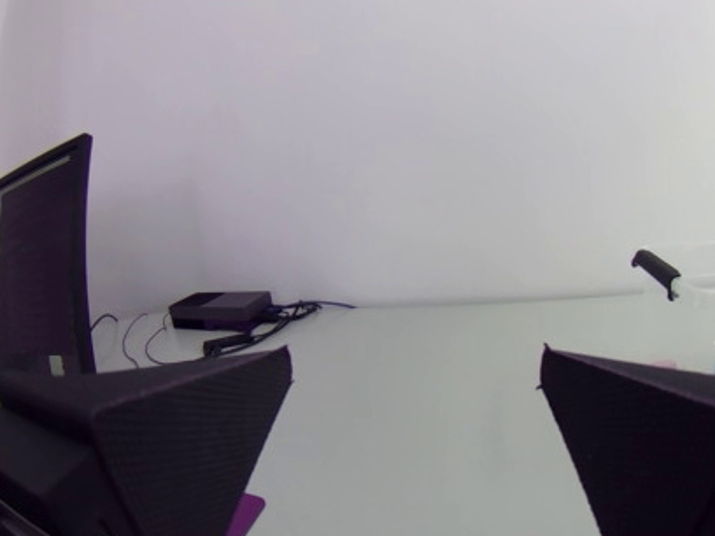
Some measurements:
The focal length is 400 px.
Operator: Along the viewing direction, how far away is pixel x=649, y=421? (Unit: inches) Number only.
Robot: 2.0
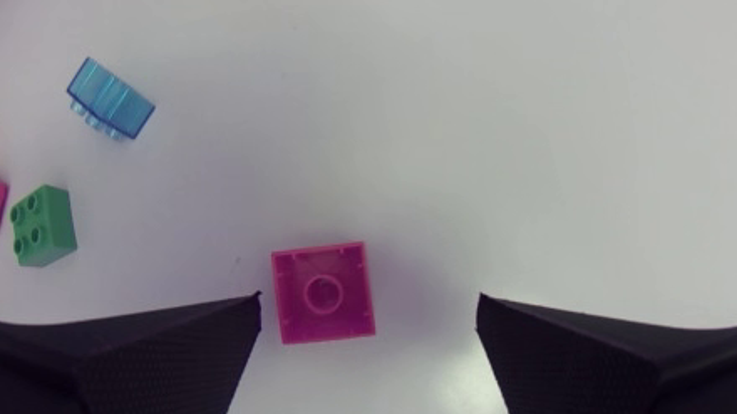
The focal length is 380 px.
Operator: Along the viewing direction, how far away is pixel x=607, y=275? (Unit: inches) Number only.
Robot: 5.7
